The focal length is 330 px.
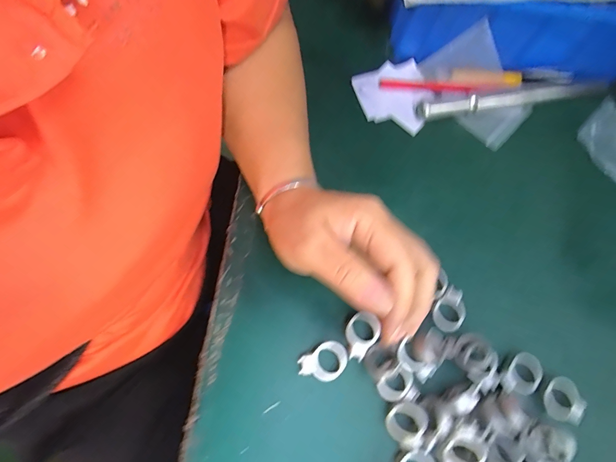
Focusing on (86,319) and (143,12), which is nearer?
(143,12)

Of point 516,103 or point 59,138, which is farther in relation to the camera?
point 516,103

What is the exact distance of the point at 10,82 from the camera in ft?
0.407

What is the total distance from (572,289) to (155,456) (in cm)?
42.1

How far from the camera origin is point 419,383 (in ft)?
0.836

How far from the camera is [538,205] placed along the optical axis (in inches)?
12.72

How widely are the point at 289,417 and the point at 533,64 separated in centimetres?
43.3

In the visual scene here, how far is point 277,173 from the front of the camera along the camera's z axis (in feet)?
0.764

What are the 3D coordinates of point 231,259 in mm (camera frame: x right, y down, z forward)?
(-65, 24, 278)

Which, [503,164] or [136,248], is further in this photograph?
[503,164]

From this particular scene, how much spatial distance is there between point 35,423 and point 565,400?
17.43 inches

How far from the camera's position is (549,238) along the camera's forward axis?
0.317 metres

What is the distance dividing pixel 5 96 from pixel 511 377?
347 millimetres

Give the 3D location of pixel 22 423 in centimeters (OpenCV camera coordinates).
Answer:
(-25.0, 16.8, 28.9)

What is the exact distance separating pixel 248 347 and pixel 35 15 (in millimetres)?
234

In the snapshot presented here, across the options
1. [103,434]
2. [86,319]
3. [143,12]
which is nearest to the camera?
[143,12]

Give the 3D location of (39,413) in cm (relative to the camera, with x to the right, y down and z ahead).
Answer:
(-23.7, 16.2, 29.2)

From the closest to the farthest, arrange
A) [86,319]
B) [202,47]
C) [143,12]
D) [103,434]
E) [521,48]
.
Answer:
[143,12]
[202,47]
[86,319]
[103,434]
[521,48]

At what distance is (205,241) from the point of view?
0.353 meters

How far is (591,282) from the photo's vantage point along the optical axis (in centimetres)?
30.8

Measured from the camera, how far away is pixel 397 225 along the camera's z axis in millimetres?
195

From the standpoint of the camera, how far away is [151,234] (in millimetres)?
243

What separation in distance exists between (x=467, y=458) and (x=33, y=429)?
359 millimetres
